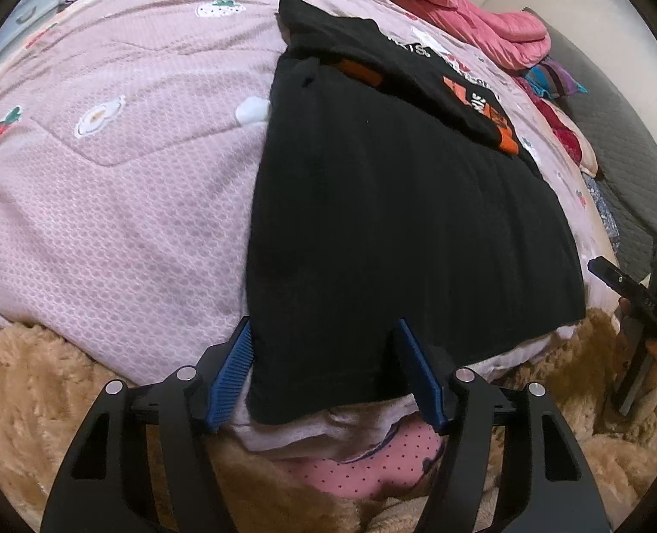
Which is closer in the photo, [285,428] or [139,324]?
[139,324]

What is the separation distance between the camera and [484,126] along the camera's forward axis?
25.1 centimetres

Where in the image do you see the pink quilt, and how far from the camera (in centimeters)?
(109, 208), 8.9 centimeters

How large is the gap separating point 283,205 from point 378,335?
72 millimetres

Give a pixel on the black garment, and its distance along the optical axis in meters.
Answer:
(411,241), 0.141 meters

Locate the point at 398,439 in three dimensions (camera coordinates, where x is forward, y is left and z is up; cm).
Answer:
(32.6, -10.6, -26.1)

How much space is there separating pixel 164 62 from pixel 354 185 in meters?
0.183

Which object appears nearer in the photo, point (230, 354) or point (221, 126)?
point (230, 354)

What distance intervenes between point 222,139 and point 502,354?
24.9cm

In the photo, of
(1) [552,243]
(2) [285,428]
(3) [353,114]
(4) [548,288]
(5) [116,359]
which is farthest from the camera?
(1) [552,243]

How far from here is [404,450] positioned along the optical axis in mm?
312

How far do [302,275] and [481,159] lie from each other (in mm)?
232

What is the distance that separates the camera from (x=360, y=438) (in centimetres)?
13.4

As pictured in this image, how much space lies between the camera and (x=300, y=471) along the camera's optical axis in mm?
258

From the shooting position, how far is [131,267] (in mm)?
89

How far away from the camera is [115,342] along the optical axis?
78 mm

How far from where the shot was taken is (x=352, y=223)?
12.7 centimetres

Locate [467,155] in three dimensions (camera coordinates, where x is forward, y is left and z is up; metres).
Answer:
(0.213, -0.134, 0.106)

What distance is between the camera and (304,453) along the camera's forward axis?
136mm
